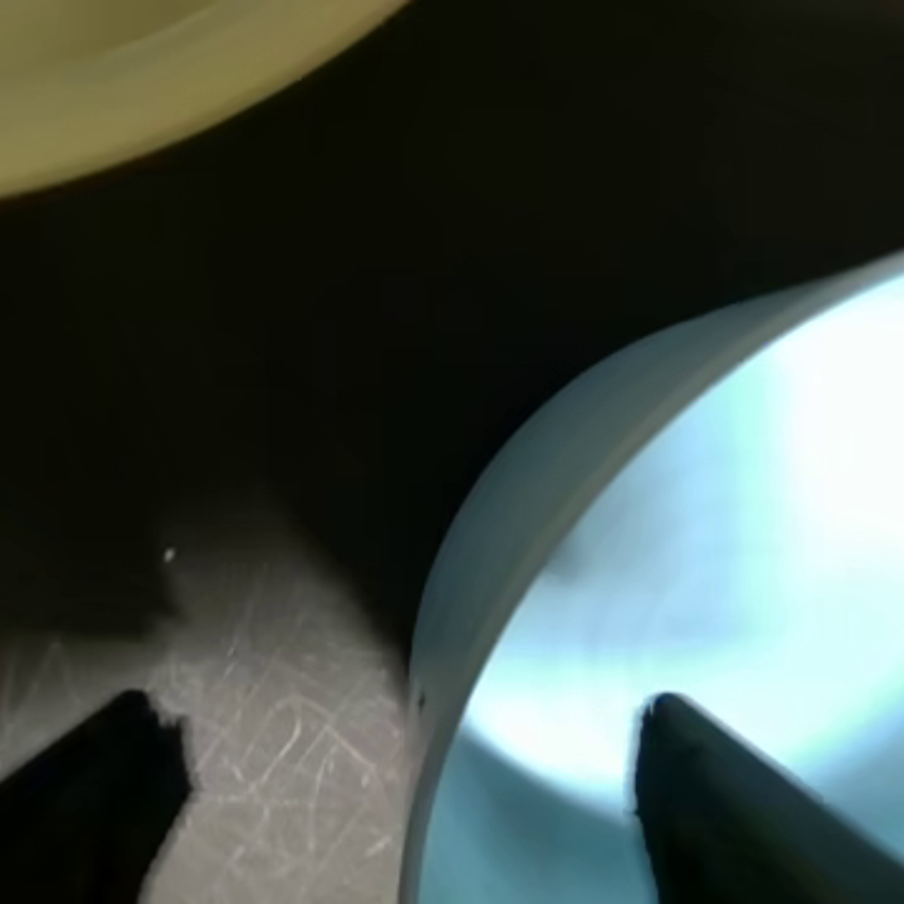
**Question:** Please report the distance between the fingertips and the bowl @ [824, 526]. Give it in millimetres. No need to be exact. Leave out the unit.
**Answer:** 72

